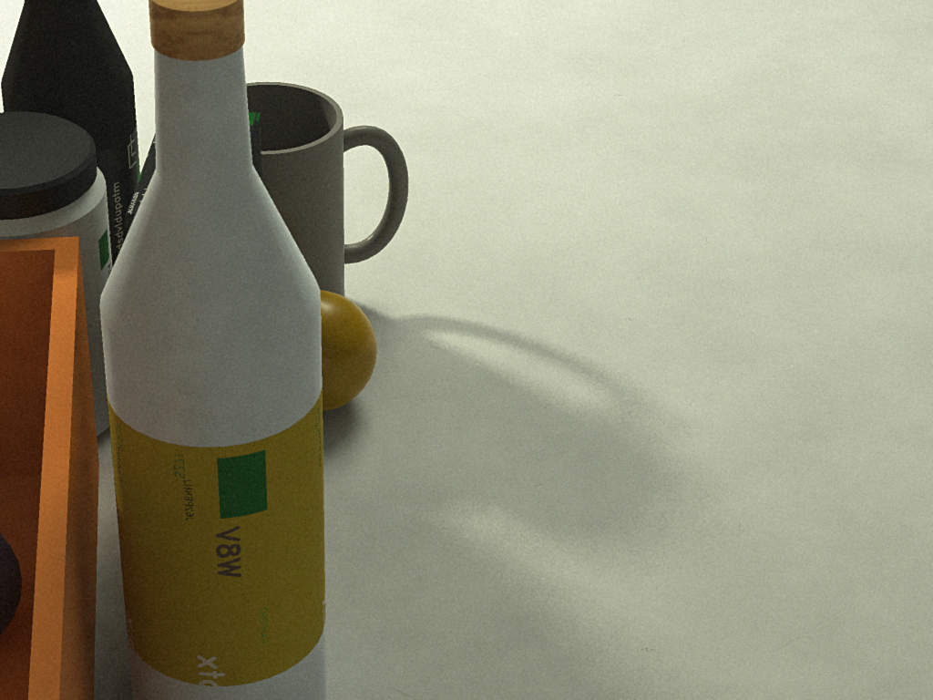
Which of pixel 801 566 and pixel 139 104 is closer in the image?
pixel 801 566

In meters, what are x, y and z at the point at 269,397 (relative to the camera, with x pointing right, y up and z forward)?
(-0.067, -0.016, 0.720)

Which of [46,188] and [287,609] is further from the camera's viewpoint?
[46,188]

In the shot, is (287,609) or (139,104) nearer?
(287,609)

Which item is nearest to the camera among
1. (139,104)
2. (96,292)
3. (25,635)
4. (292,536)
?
(292,536)

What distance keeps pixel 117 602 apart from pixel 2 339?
0.406ft

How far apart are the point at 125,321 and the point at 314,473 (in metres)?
0.10

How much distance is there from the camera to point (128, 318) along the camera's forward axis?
70.9cm

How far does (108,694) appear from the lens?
83.6cm

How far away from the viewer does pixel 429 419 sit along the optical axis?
99.5 centimetres

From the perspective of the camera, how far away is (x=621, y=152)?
1217 mm

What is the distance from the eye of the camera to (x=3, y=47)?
4.291ft

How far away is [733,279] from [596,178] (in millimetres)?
123

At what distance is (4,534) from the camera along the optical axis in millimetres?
912

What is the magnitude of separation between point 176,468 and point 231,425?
27mm

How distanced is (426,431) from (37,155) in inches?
8.65

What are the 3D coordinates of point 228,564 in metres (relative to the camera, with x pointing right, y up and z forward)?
(-0.084, -0.076, 0.752)

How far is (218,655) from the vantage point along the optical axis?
2.543ft

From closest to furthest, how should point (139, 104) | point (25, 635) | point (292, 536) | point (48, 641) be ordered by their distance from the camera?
point (48, 641), point (292, 536), point (25, 635), point (139, 104)

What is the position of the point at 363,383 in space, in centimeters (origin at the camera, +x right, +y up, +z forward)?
(-4.7, -1.5, 98.2)

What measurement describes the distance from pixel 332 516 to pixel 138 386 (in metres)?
0.23

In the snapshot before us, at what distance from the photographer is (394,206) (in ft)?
3.47

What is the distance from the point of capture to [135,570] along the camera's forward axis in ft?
2.53
